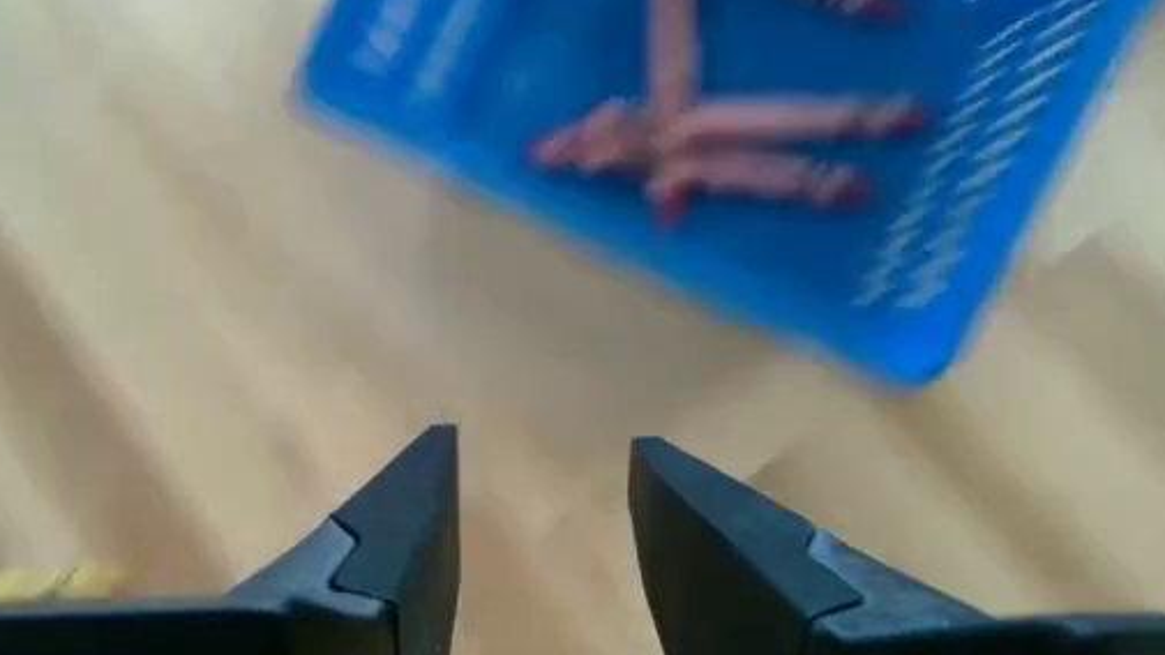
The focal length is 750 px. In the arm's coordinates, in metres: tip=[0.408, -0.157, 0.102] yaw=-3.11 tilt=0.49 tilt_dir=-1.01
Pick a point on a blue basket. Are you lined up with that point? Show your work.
Blue basket: pixel (483, 35)
Spot straight below the gripper: (629, 423)
Gap right in the image ≈ -0.040 m
Gap up in the image ≈ 0.111 m
Image right, in the arm's axes = (cos(yaw), sin(yaw)) = (cos(-3.11), sin(-3.11)) = (-1.000, -0.032)
Image up, in the arm's axes = (-sin(yaw), cos(yaw)) = (0.032, -1.000)
Move = gap right · image right + gap up · image up = -0.040 · (-1.000, -0.032) + 0.111 · (0.032, -1.000) = (0.044, -0.110) m
Target = tip + move = (0.408, -0.157) + (0.044, -0.110) = (0.452, -0.267) m
Distance to move = √(0.044² + (-0.110)²) = 0.118 m
Lined up (within 0.02 m)? 0.118 ≥ 0.02, so no
